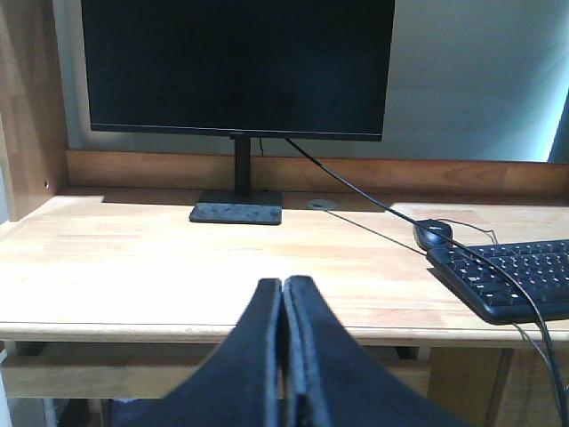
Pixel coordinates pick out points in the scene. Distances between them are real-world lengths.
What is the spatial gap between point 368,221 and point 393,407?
0.798 metres

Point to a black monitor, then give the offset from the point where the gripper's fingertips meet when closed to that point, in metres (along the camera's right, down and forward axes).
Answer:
(236, 66), offset (-0.088, -0.264, 0.652)

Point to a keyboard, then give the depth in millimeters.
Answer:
[532, 268], 625 millimeters

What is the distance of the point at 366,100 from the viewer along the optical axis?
0.789 meters

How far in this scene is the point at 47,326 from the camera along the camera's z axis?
530 millimetres

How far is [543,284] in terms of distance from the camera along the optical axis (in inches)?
23.19

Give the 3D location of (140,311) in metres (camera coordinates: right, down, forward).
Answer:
(-0.184, 0.143, 0.561)

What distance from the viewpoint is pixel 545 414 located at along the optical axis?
0.596 meters

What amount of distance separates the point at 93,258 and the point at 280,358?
0.681m

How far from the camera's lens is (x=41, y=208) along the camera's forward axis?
0.843 meters

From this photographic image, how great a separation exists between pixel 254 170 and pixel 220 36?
1.037ft

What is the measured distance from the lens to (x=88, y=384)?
55.9cm

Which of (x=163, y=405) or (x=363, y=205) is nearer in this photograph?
(x=163, y=405)

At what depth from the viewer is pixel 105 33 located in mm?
750

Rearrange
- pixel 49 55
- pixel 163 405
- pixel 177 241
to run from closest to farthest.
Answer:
pixel 163 405 → pixel 177 241 → pixel 49 55

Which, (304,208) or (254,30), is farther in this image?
(304,208)

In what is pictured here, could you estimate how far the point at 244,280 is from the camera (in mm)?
660

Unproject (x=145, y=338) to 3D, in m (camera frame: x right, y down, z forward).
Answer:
(-0.169, 0.167, 0.532)

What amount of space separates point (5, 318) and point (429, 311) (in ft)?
1.715
